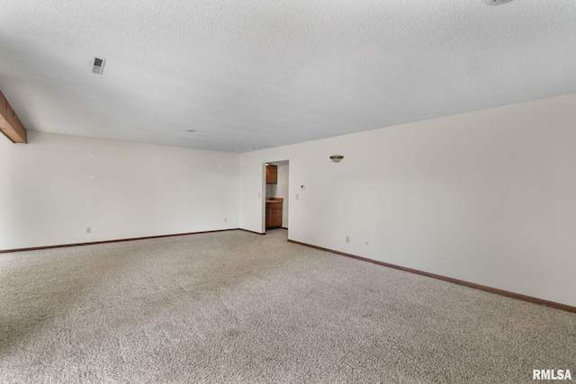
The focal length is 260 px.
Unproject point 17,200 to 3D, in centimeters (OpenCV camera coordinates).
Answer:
(-499, 15, 474)

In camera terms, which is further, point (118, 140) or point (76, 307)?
point (118, 140)

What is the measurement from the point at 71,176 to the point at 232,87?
4.69m

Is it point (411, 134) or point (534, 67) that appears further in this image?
point (411, 134)

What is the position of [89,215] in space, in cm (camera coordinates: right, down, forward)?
(-418, 49, 541)

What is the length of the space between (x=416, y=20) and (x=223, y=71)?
153cm

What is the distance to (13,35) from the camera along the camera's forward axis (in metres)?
1.75

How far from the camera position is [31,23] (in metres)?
1.63

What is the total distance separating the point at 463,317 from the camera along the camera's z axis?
8.45 feet

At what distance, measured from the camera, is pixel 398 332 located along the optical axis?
2299mm

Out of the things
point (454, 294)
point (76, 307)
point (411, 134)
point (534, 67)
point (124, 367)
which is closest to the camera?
point (124, 367)

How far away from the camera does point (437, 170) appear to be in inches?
146

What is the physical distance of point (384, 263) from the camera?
4.30 m

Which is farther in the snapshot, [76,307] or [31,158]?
[31,158]

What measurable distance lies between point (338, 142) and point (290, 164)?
1458 mm

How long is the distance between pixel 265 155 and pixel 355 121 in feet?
10.6

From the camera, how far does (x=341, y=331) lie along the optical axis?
2305mm

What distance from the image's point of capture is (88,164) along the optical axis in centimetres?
538

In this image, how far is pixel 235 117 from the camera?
12.2 ft

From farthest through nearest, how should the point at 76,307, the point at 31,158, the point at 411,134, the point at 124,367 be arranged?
the point at 31,158 → the point at 411,134 → the point at 76,307 → the point at 124,367

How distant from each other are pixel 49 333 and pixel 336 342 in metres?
2.44

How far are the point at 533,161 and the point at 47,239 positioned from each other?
7.93 meters

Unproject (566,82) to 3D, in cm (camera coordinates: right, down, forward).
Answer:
(267, -105, 246)
